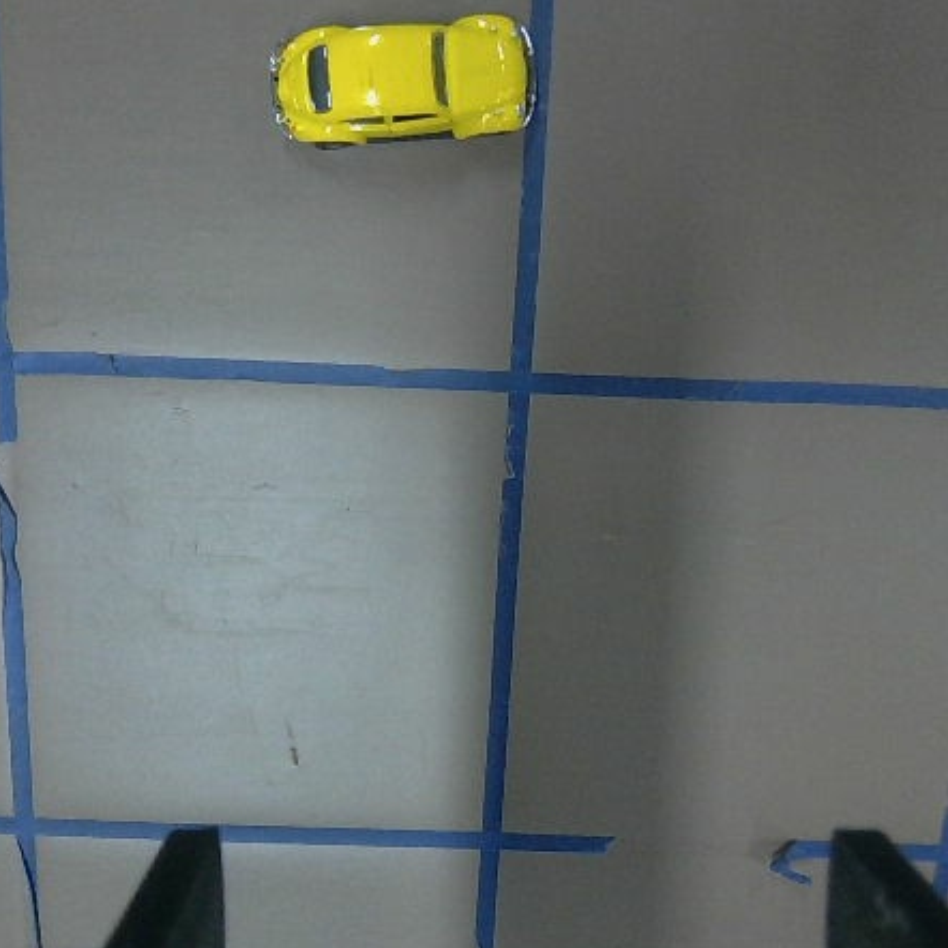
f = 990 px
how long is the thing, the car at x=372, y=84
A. 112 millimeters
B. 69 millimeters
A. 112 millimeters

distance camera the car at x=372, y=84
A. 412 millimeters
B. 613 millimeters
C. 276 millimeters
D. 913 millimeters
A. 412 millimeters

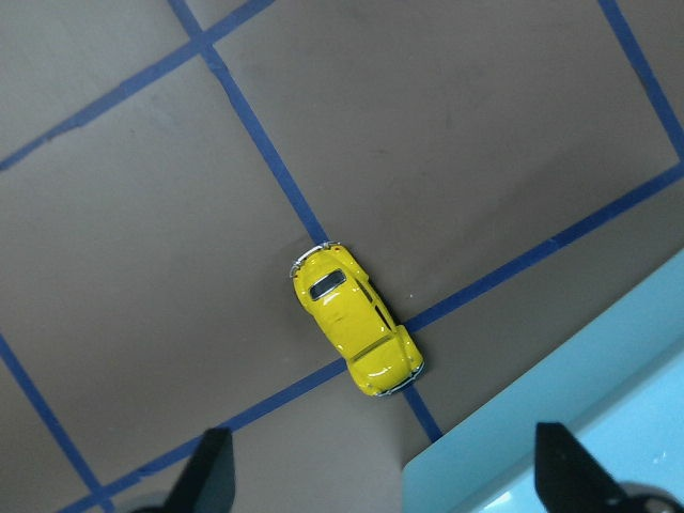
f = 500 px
distance camera the car at x=333, y=289
A. 314 millimeters
B. 214 millimeters
A. 314 millimeters

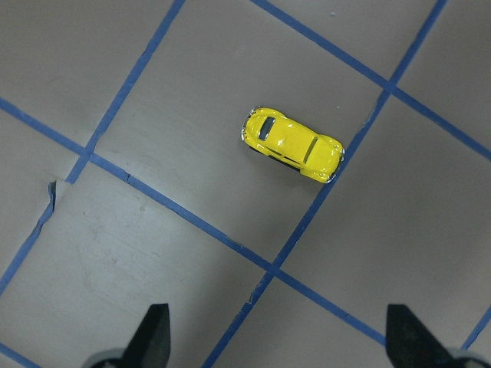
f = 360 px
distance camera the car at x=314, y=153
A. 367 millimeters
B. 182 millimeters
C. 740 millimeters
A. 367 millimeters

